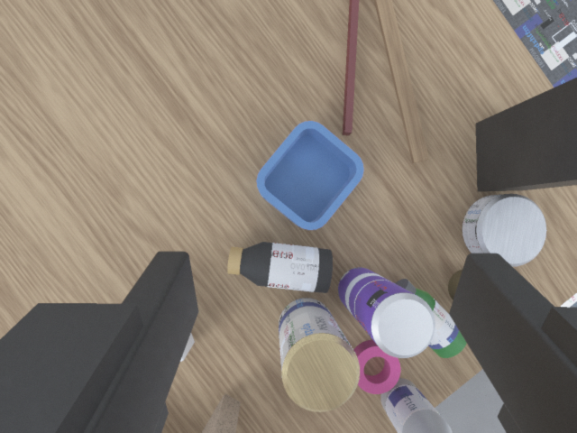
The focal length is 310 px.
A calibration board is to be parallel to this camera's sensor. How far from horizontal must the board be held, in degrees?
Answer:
roughly 3°
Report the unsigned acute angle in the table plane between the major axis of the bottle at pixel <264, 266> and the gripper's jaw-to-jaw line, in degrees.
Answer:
roughly 7°
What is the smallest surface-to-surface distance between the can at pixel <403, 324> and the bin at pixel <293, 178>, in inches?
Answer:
roughly 2.6 inches
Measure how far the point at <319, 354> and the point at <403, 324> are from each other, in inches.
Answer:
roughly 2.8 inches
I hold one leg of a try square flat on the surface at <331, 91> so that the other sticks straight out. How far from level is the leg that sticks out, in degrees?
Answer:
roughly 90°
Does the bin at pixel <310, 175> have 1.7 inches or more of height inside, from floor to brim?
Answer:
no
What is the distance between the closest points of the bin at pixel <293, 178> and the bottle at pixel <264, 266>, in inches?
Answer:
roughly 0.8 inches
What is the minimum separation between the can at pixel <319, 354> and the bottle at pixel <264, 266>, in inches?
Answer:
roughly 0.5 inches
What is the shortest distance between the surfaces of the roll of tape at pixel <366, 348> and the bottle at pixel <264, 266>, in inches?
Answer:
roughly 3.3 inches
